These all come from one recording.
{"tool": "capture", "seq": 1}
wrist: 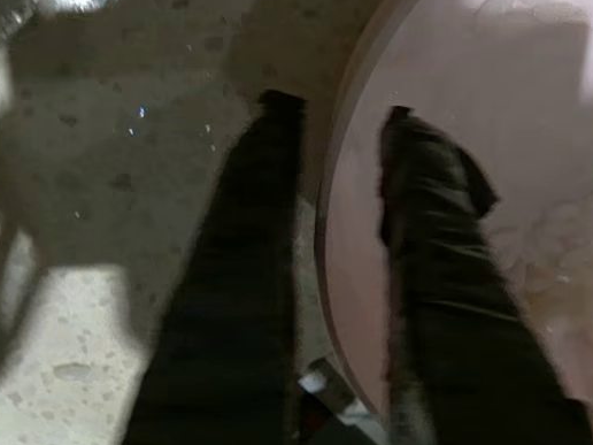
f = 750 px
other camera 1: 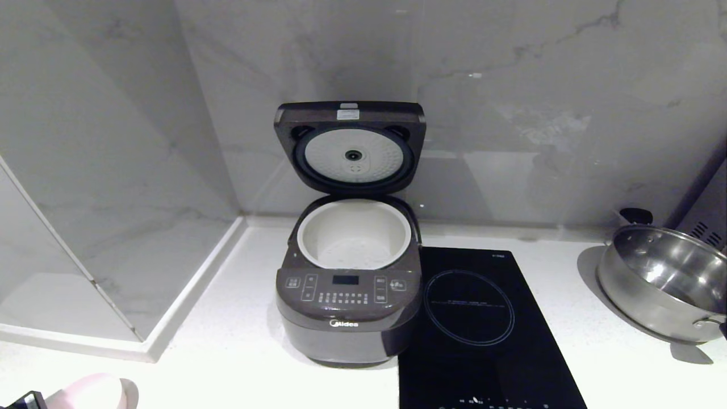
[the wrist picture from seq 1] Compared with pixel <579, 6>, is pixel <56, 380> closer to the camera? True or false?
False.

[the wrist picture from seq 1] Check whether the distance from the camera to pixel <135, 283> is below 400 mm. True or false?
True.

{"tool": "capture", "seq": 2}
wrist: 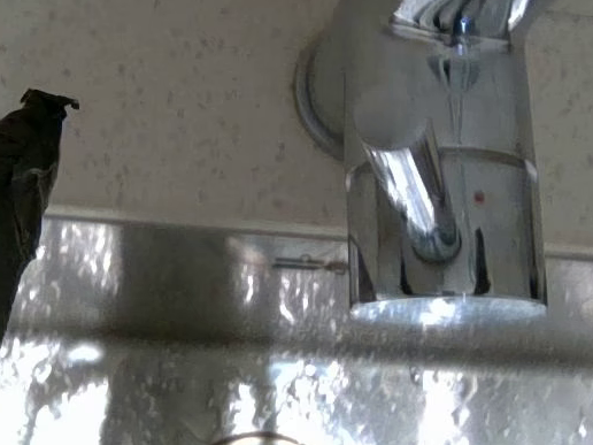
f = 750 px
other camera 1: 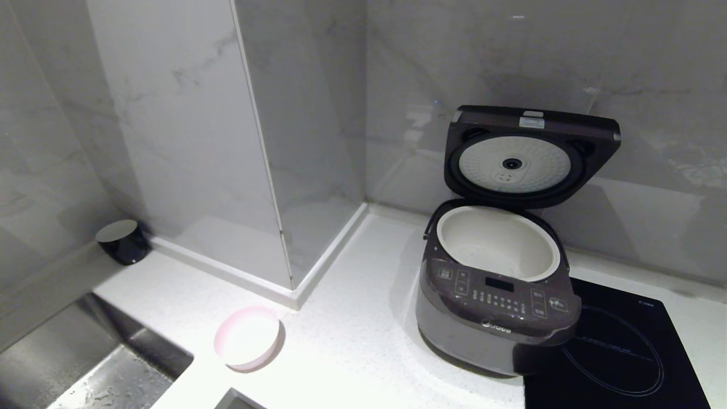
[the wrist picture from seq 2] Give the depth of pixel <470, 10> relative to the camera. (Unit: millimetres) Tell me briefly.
Roughly 176 mm from the viewpoint.

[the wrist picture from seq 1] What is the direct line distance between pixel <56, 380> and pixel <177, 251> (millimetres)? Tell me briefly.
roughly 50 mm

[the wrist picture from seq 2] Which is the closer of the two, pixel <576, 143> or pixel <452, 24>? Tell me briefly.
Pixel <452, 24>, by the look of it.

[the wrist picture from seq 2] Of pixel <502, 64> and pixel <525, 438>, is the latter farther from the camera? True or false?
True.

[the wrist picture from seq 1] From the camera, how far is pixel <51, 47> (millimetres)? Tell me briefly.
Pixel <51, 47> sits about 163 mm away.

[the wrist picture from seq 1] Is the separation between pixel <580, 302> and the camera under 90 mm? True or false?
False.

